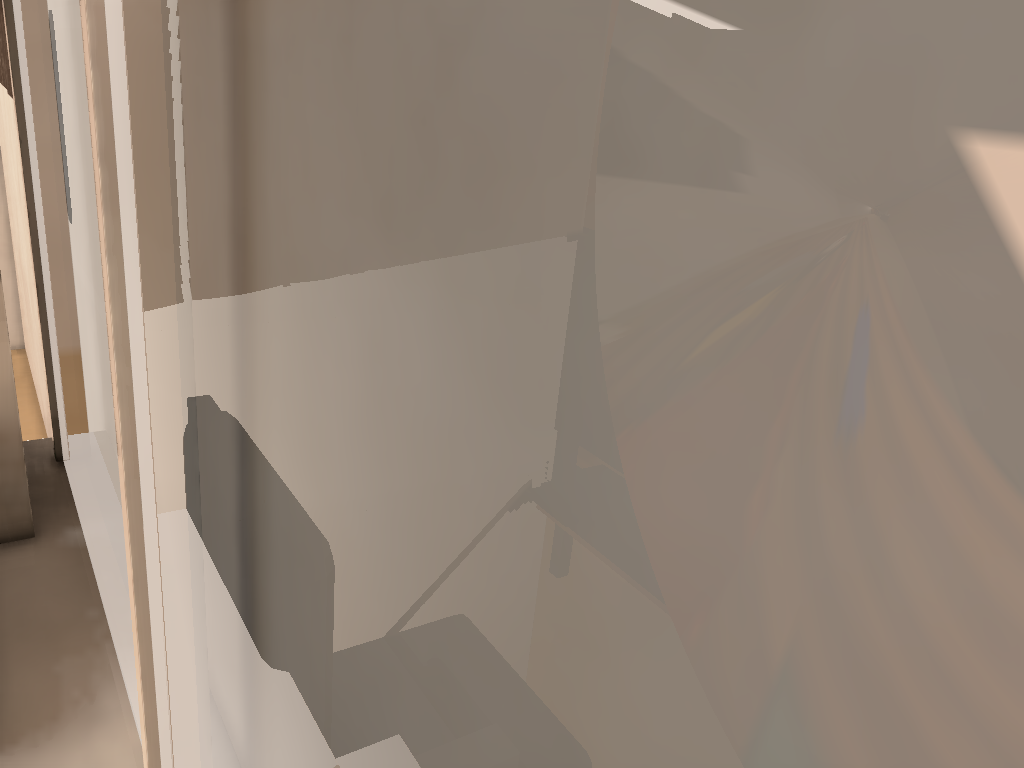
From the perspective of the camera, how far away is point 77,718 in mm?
782

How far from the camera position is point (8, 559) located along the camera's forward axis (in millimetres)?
1009

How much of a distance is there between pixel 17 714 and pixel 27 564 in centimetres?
27.3

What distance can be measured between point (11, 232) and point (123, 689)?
3.70 m

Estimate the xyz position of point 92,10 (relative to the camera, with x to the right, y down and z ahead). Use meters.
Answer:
(-0.235, -0.210, 0.449)

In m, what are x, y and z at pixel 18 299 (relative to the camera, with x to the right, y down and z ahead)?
(-2.425, -0.415, 3.933)

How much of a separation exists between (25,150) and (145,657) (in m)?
0.81

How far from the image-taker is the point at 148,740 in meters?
0.63

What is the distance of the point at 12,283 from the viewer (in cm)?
389.6

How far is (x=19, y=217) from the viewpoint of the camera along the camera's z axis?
9.832 ft

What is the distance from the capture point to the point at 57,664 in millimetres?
847

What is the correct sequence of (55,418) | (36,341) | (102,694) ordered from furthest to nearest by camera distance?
(36,341), (55,418), (102,694)

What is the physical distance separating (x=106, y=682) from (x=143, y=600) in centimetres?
32.2

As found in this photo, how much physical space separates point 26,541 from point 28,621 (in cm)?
18.0

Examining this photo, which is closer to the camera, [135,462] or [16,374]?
[135,462]

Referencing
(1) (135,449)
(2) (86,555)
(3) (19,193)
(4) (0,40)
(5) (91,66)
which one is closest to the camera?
(5) (91,66)

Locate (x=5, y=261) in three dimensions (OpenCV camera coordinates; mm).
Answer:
(-2435, -589, 3848)

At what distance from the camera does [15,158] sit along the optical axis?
275.8cm

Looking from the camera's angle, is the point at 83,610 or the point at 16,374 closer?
the point at 83,610

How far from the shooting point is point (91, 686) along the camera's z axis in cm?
82.3

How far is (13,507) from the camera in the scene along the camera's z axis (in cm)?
103.1

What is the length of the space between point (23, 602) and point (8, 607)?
1.5cm
